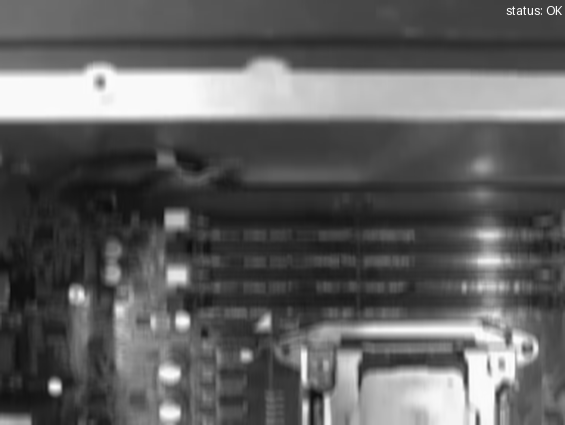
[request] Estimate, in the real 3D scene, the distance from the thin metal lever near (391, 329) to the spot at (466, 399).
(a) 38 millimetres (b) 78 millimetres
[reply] a
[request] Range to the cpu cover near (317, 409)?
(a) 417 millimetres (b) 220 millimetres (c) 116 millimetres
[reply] b
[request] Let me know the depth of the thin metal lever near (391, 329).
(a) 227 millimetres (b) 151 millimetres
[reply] a
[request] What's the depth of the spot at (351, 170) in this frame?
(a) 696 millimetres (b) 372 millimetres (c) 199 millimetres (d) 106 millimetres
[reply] c
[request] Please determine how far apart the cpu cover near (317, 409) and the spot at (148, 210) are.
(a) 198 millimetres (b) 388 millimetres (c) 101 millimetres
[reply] c
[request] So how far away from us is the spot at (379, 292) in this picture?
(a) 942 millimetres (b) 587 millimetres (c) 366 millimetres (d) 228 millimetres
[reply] d
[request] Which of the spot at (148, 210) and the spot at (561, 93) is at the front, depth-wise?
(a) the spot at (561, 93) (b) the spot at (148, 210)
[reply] a
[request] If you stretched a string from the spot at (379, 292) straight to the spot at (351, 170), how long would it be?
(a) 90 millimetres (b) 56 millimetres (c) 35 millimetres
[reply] b
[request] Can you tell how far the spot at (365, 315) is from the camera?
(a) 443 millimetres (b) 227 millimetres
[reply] b
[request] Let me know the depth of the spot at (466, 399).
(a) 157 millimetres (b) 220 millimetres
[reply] b
